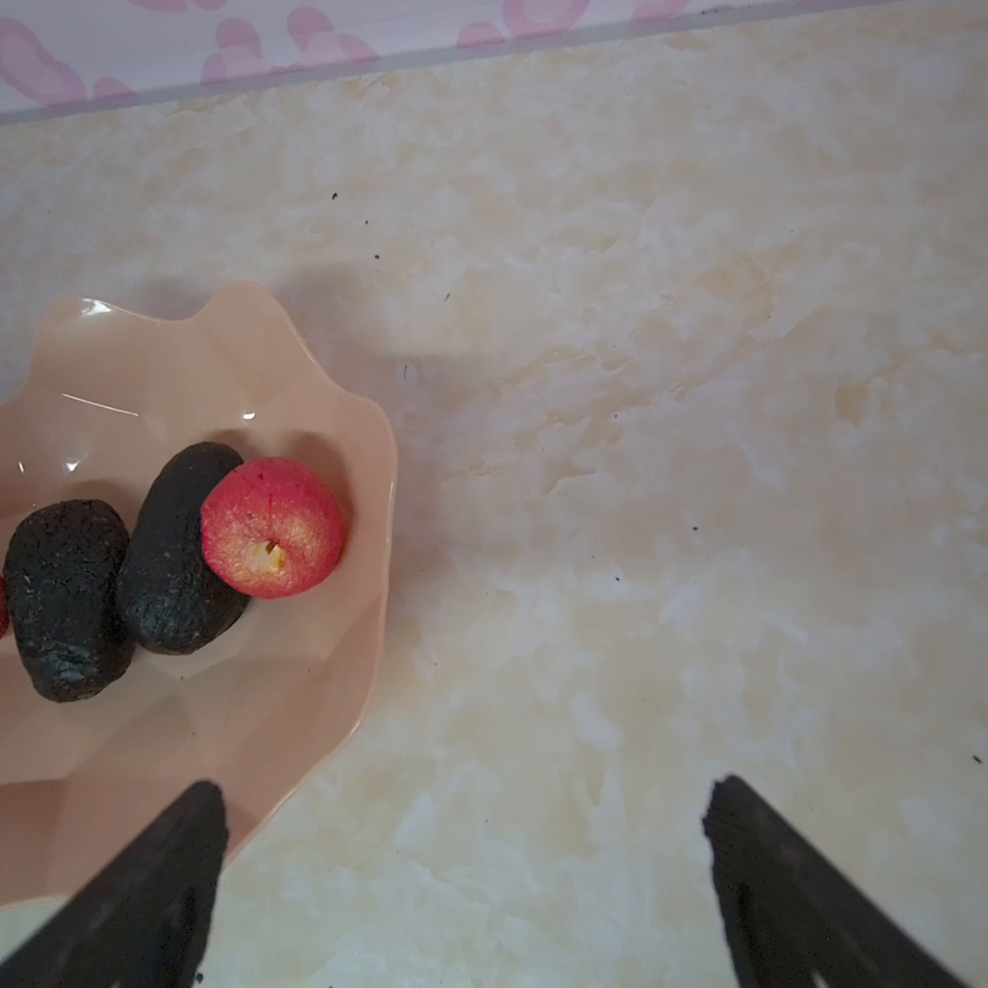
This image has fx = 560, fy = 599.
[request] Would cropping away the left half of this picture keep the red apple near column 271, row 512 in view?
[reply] no
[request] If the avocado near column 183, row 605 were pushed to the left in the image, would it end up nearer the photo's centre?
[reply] no
